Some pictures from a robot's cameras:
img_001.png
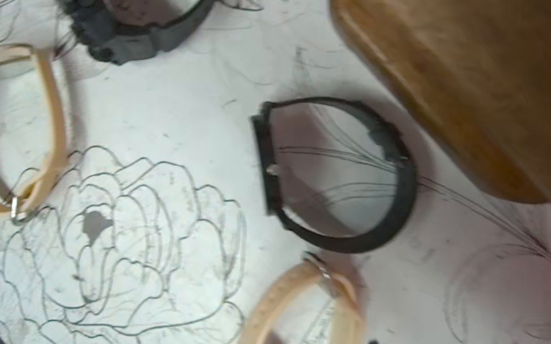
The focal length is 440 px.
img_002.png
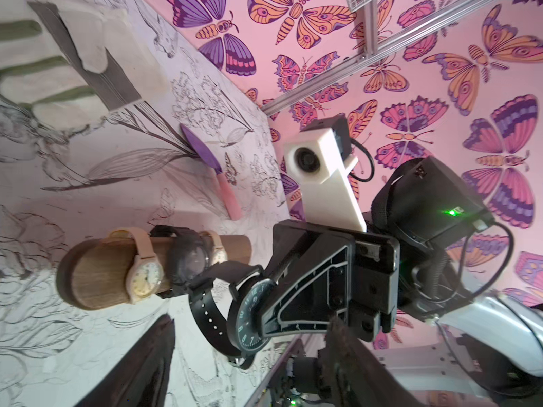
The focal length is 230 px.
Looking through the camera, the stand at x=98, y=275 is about 15.9 centimeters away.
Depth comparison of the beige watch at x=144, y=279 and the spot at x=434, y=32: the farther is the spot at x=434, y=32.
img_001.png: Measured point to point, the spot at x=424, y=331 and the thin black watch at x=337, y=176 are 7.3 centimeters apart.
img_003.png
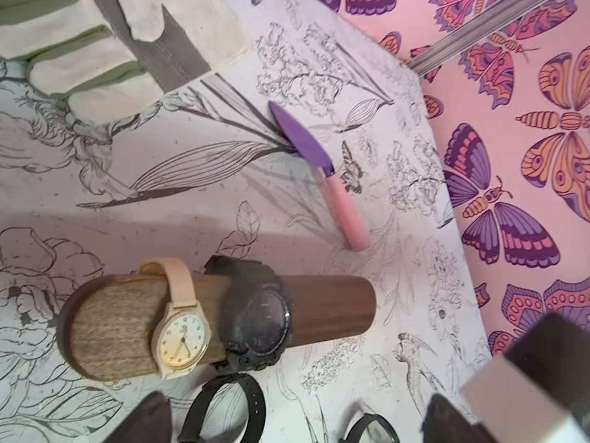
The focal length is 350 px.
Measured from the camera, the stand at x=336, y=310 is 30.0 centimeters away.
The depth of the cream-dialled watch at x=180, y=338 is 19.7 centimeters.
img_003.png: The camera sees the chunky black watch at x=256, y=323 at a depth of 22.2 centimeters.
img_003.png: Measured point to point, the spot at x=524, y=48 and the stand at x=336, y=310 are 73.1 centimeters apart.
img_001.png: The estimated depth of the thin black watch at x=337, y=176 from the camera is 20.5 centimeters.
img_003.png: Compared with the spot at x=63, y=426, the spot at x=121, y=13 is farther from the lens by 9.2 centimeters.
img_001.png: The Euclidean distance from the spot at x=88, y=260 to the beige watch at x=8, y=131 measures 7.4 centimeters.
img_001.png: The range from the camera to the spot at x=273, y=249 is 20.8 centimeters.
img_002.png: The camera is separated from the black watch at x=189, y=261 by 22.3 centimeters.
